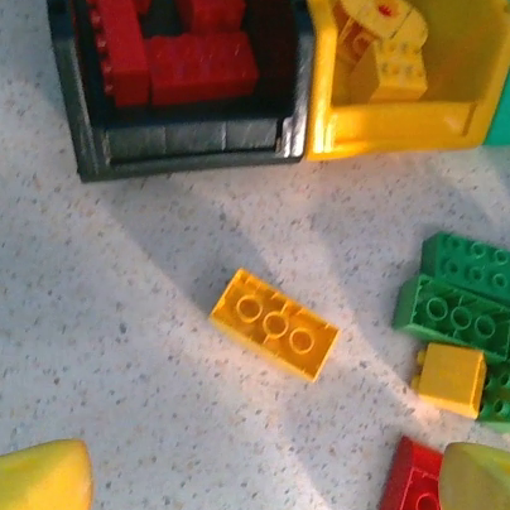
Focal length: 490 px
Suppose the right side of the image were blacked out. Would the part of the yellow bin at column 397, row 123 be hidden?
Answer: Yes
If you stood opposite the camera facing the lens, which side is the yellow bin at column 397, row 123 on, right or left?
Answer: Left
